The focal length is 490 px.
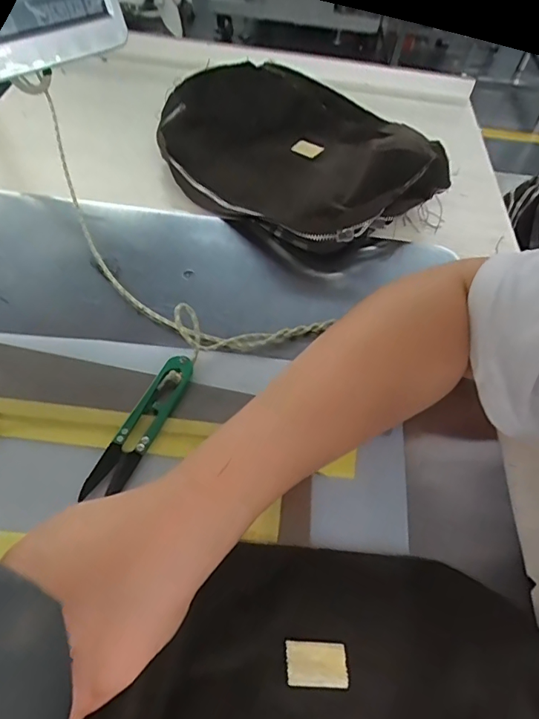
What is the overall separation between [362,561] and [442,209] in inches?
13.17

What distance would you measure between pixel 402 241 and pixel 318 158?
0.396ft

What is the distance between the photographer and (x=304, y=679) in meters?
0.230

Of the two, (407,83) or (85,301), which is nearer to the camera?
(85,301)

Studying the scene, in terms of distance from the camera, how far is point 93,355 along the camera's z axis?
0.328m

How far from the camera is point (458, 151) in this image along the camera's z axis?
52.1 centimetres

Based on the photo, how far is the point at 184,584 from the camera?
0.667 ft

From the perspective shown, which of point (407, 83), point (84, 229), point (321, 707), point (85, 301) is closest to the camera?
point (321, 707)

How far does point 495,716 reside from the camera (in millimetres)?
216

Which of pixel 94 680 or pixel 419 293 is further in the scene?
pixel 419 293

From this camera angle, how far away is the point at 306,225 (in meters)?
0.388

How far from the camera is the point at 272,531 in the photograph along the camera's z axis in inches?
10.69

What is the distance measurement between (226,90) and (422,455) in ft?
1.276

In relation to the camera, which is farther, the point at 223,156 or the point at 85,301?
the point at 223,156

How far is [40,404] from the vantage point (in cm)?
30.5

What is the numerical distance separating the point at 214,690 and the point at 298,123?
0.473 m

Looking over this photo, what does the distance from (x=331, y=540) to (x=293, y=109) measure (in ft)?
1.354

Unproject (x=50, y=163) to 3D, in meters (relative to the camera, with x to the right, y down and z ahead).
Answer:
(-0.186, -0.166, 0.413)

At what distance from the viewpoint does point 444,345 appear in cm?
28.5

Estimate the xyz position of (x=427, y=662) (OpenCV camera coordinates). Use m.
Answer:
(0.075, 0.144, 0.231)

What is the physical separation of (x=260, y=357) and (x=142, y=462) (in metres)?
0.106

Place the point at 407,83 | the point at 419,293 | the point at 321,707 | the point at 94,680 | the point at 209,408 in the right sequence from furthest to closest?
the point at 407,83 → the point at 209,408 → the point at 419,293 → the point at 321,707 → the point at 94,680

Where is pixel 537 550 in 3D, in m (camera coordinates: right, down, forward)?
(0.159, 0.114, 0.289)
